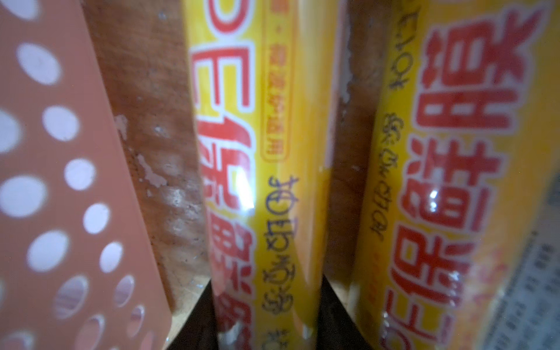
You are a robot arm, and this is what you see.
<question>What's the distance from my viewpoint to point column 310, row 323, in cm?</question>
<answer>About 6.5 cm from the camera.</answer>
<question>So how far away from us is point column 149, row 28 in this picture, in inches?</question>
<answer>The depth is 2.8 in.</answer>
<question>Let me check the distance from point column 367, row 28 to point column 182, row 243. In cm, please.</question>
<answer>Around 11.7 cm, point to point.</answer>
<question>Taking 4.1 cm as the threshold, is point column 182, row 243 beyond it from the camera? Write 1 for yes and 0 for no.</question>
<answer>1</answer>
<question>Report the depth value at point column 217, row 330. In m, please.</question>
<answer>I'd say 0.067 m.</answer>
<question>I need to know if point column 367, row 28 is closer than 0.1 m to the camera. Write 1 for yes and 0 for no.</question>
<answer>1</answer>
